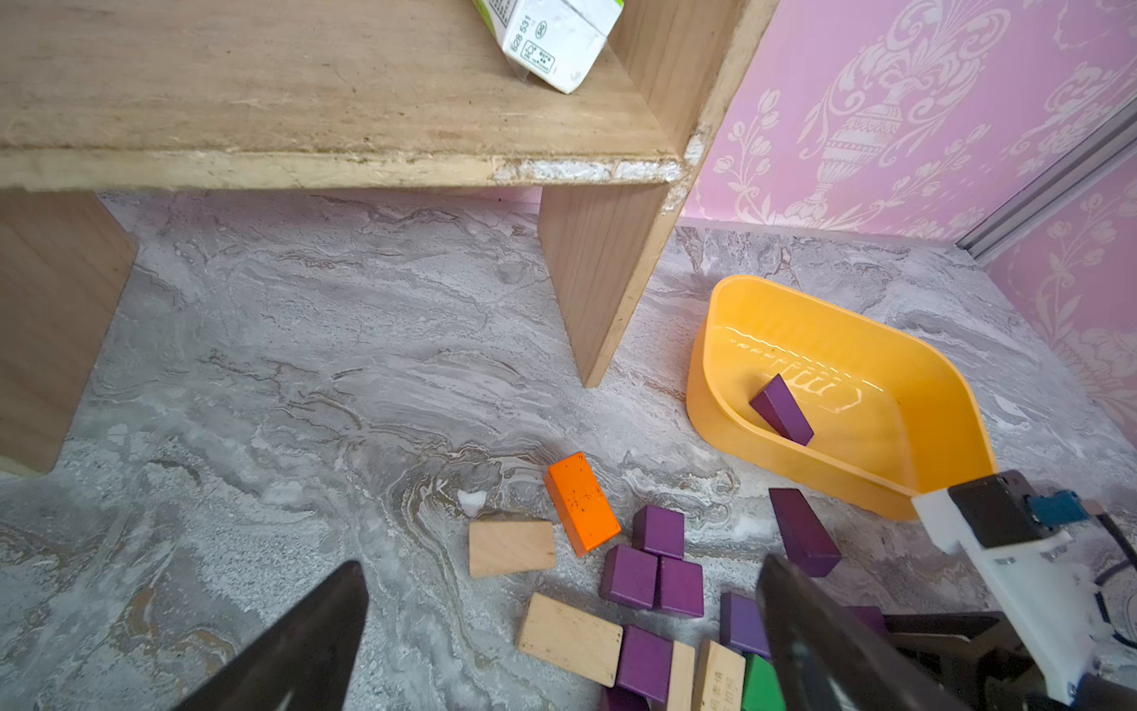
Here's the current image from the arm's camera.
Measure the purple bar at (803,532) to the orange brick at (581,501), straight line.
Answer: 18.1 cm
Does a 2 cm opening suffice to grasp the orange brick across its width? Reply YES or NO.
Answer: NO
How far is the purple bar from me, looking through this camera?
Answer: 31.3 cm
